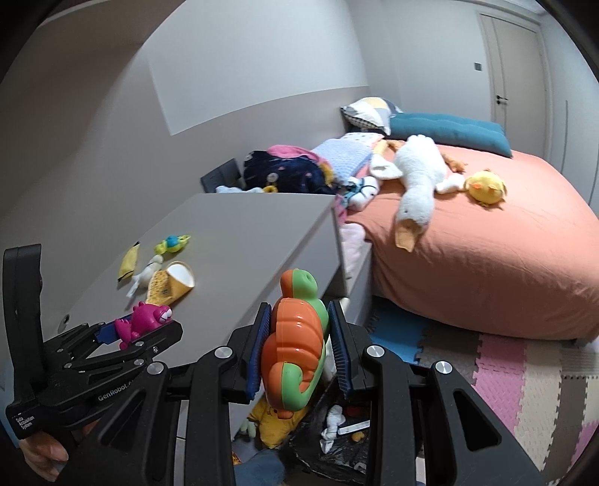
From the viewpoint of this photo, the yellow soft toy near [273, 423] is 657 millimeters away.
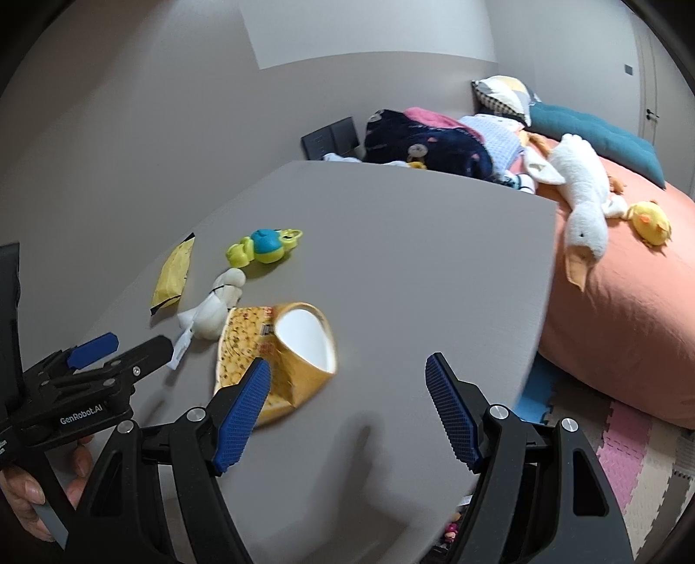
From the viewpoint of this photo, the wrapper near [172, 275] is 258 millimeters away.
